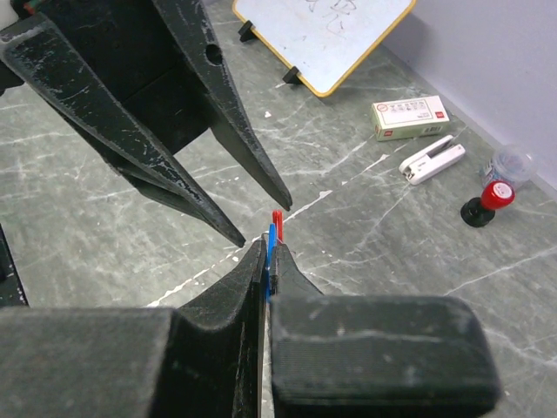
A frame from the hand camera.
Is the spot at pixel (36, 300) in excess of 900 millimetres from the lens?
no
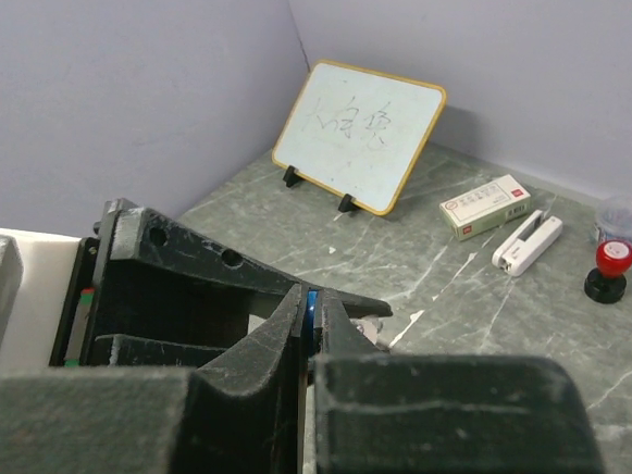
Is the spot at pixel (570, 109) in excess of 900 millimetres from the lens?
no
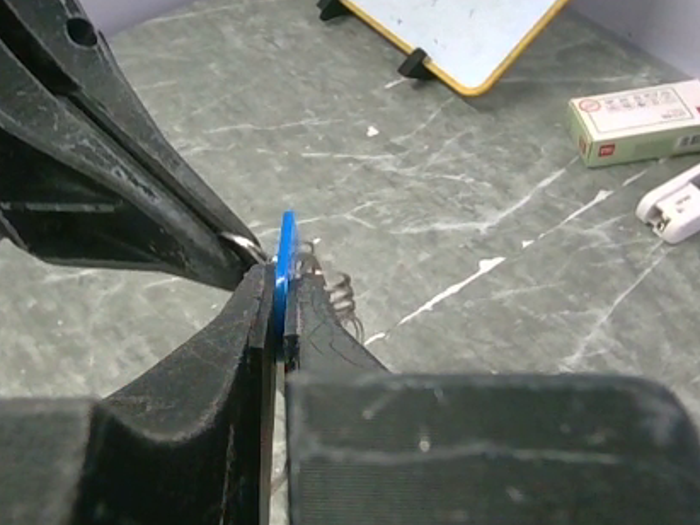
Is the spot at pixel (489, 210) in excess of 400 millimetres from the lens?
yes
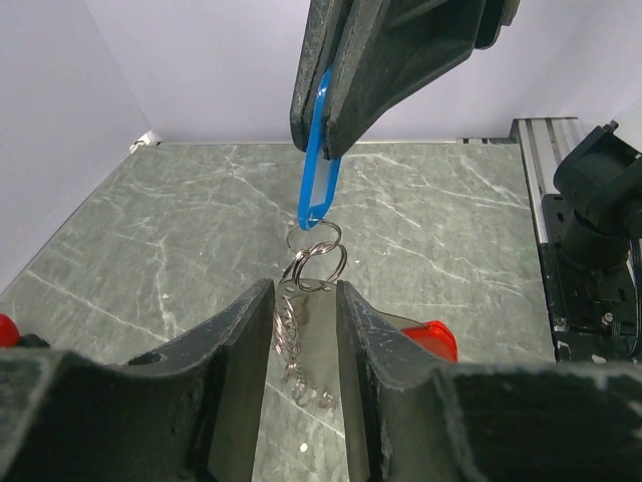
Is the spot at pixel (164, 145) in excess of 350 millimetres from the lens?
yes
